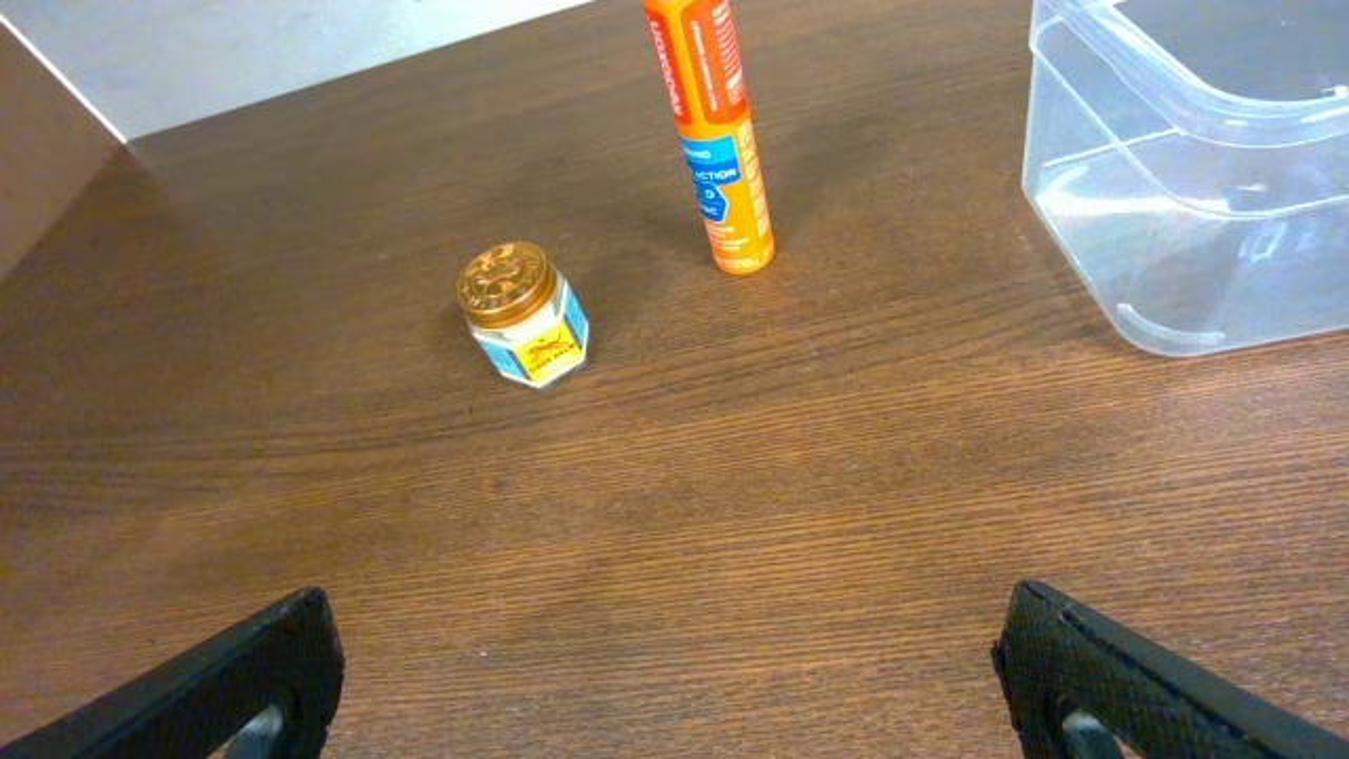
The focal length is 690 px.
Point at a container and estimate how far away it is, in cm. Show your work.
Pixel: (728, 207)
Edge pixels: (681, 140), (751, 124)
Apparent size = sqrt((751 - 681)^2 + (140 - 124)^2) = 72 px
Real size: about 2.7 cm
Depth = focal length * real size / apparent size = 690 * 2.7 / 72 = 25.9 cm
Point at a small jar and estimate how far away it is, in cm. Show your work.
Pixel: (517, 298)
Edge pixels: (490, 249), (555, 379)
Apparent size = sqrt((555 - 490)^2 + (379 - 249)^2) = 145 px
Real size: about 5.9 cm
Depth = focal length * real size / apparent size = 690 * 5.9 / 145 = 28.1 cm
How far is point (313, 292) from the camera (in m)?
0.388
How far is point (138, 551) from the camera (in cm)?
29.7
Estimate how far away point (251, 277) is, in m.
0.417
